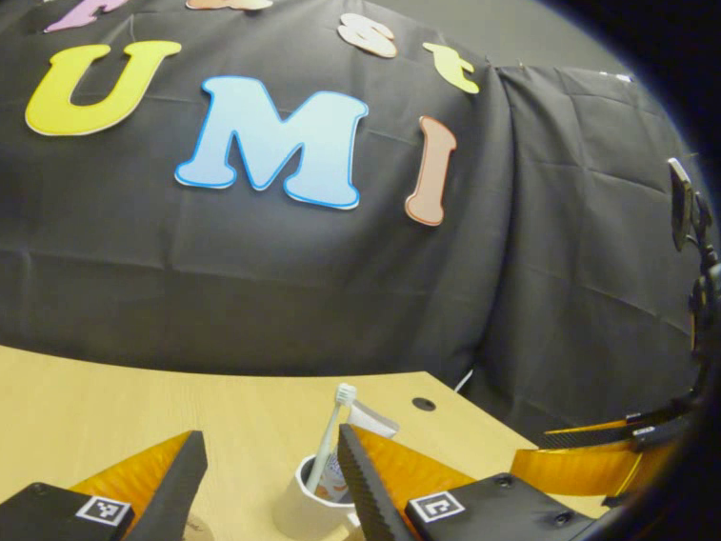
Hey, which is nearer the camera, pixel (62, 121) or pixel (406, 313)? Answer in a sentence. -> That would be pixel (62, 121).
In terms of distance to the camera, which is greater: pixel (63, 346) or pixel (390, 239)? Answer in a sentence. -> Pixel (390, 239) is the farther one.
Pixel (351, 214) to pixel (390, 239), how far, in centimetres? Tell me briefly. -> ~13.0 cm
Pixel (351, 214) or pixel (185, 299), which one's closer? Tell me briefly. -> Going with pixel (185, 299).
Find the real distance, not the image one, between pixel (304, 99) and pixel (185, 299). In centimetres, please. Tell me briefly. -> 61.0 cm
